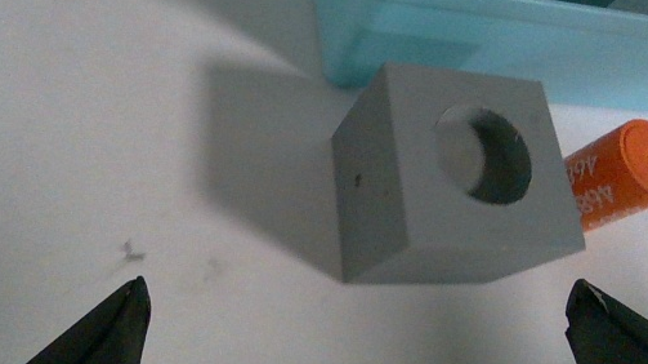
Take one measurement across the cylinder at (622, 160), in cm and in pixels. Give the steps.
Physical size: about 4.3 cm
Edges: (611, 132), (641, 209)
Size in the image = sqrt((641 - 611)^2 + (209 - 132)^2) = 83 px
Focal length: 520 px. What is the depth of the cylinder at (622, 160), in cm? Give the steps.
Depth = focal length * physical size / size in the image = 520 * 4.3 / 83 = 26.9 cm
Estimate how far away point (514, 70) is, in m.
0.317
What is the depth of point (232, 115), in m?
0.301
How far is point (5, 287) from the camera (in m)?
0.232
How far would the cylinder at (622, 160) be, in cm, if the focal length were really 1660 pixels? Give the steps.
Depth = focal length * physical size / size in the image = 1660 * 4.3 / 83 = 86.0 cm
